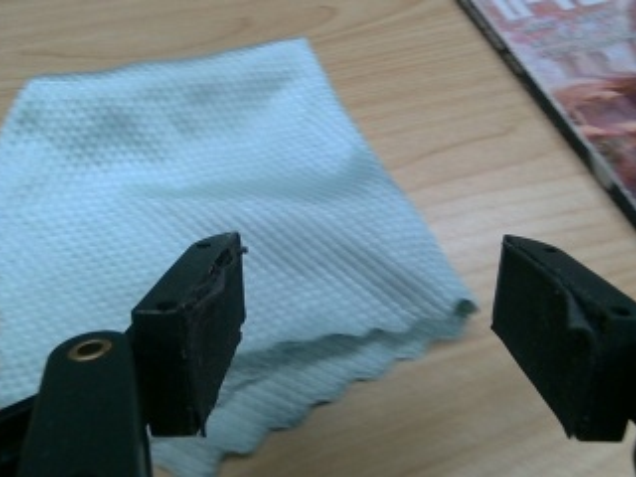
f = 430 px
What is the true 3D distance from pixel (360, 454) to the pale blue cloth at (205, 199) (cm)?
9.4 centimeters
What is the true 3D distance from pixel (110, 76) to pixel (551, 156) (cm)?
17.9 centimeters
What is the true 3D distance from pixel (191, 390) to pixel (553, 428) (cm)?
10.7 centimeters
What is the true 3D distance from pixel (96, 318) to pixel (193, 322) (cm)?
8.1 centimeters
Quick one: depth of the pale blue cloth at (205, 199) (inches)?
5.9 inches
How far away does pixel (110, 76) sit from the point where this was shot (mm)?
171 millimeters
